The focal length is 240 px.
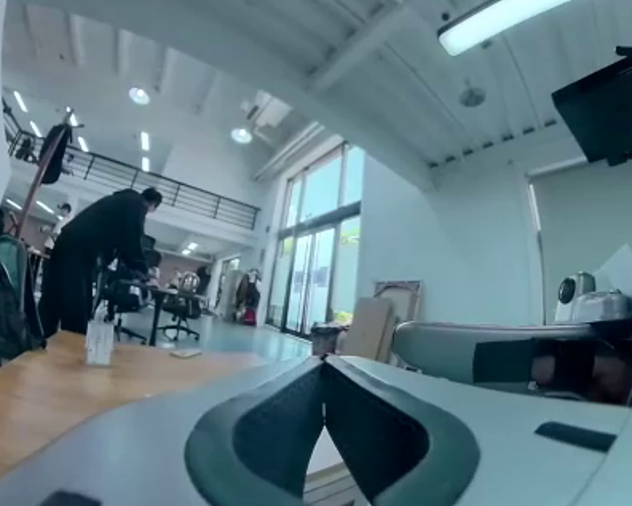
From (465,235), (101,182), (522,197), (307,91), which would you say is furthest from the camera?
(101,182)

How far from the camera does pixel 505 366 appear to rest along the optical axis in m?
0.08

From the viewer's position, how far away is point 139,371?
69.4 cm

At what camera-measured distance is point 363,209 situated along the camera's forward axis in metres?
3.89

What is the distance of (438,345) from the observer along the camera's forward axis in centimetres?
11.3

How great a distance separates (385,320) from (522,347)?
3017mm

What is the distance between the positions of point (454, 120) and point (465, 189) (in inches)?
34.48

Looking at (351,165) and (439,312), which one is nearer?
(439,312)

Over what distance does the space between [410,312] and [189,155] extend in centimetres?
599.4

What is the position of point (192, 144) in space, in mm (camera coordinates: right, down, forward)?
(-3152, -2727, 5399)

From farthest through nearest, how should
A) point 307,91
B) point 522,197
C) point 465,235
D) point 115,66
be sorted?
point 115,66 → point 465,235 → point 522,197 → point 307,91

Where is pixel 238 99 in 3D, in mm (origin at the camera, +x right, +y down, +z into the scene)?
(-1760, -3446, 4722)

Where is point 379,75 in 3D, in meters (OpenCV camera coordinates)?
(0.524, -1.460, 1.674)

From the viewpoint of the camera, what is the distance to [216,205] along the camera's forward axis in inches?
235.22

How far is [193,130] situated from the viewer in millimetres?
5345

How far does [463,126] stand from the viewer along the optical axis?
6.776 feet

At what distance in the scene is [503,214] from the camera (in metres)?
2.17

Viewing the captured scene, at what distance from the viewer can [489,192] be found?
2310 mm

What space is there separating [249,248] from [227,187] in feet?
5.68

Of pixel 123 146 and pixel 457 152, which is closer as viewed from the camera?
pixel 457 152

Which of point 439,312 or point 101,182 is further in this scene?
point 101,182

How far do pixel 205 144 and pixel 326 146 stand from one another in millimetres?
3156

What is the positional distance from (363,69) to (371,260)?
2532 millimetres
